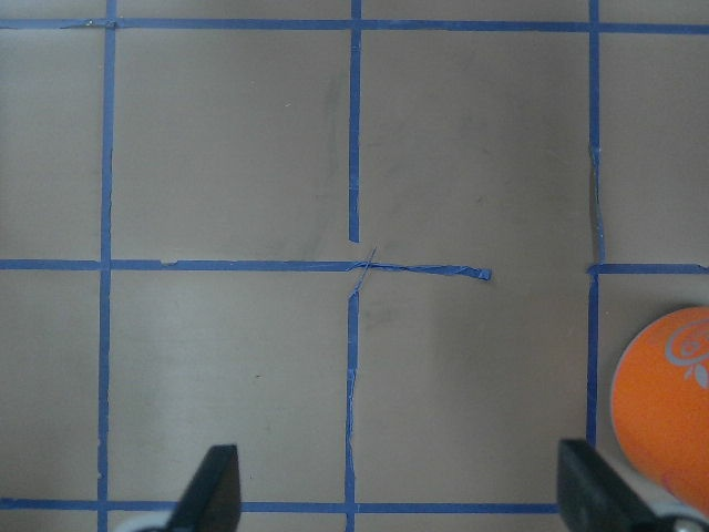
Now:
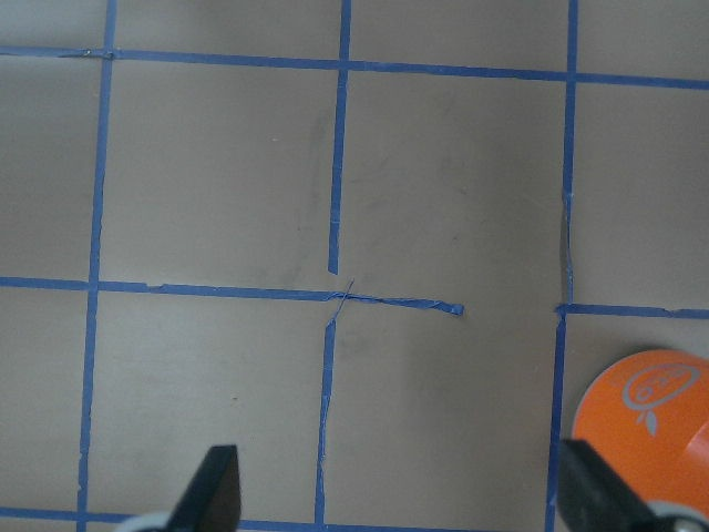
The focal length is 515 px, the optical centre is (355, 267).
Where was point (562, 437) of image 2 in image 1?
[599, 403]
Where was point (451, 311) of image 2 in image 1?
[478, 277]
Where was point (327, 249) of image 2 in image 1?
[347, 217]
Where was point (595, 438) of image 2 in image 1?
[635, 400]
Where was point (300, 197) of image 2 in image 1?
[317, 164]
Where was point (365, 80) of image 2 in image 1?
[378, 39]
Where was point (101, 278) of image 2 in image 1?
[113, 257]
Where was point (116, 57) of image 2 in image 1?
[120, 26]
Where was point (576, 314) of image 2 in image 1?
[609, 274]
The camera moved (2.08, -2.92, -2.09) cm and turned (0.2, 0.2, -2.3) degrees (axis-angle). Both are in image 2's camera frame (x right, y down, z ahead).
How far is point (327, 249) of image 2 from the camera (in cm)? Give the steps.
Match in image 1: (347, 217)
Lens distortion: small
With the camera's turn undone = (347, 217) rotated by (-0.2, -0.2, 2.3) degrees = (347, 218)
Disparity in y = 218 − 249 = -31 px
Pixels from centre = 218 − 267 = -49 px
Depth = (focal length × move down − pixels from centre × move ahead) ÷ disparity = (515 × (-2.92) − (-49) × (-2.09)) ÷ (-31) = (-1503.8 − 102.41) ÷ (-31) = -1606.21 ÷ (-31) = 51.8 cm
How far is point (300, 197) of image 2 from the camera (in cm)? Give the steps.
Match in image 1: (317, 164)
Lens distortion: small
With the camera's turn undone = (317, 164) rotated by (-0.2, -0.2, 2.3) degrees = (319, 164)
Disparity in y = 164 − 197 = -33 px
Pixels from centre = 164 − 267 = -103 px
Depth = (focal length × move down − pixels from centre × move ahead) ÷ disparity = (515 × (-2.92) − (-103) × (-2.09)) ÷ (-33) = (-1503.8 − 215.27) ÷ (-33) = -1719.07 ÷ (-33) = 52.1 cm
